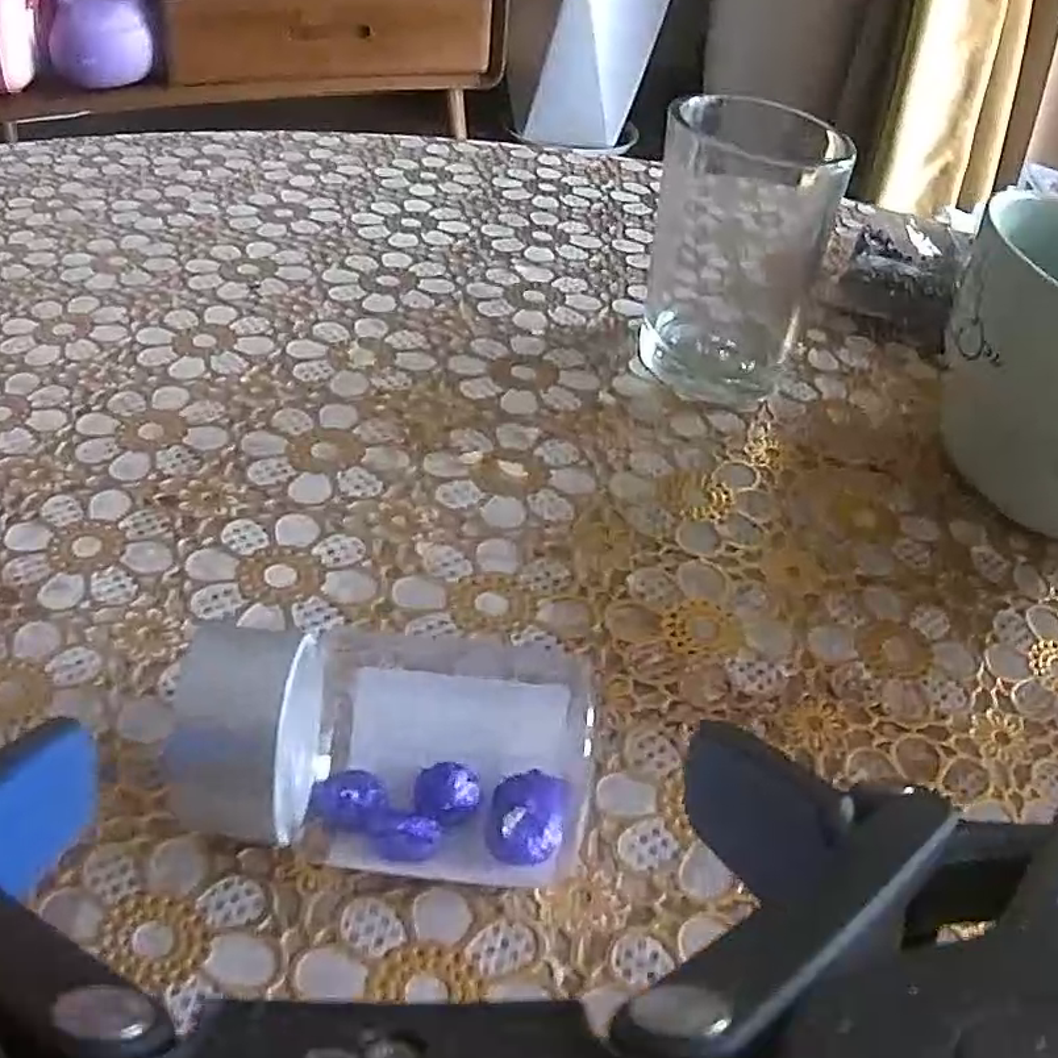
### Before I pick it up, is the jar near x=441, y=758 wider than 8 cm? Yes or no?
No

